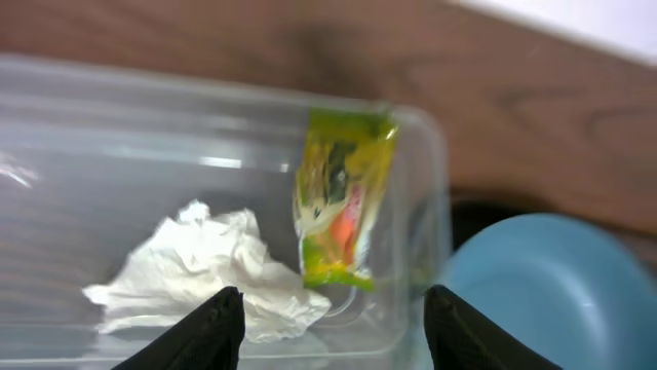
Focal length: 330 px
the crumpled white tissue seen at (x=206, y=268) from gripper fingertips: 13.4 cm
the yellow-green printed wrapper seen at (x=344, y=195) from gripper fingertips: 9.9 cm
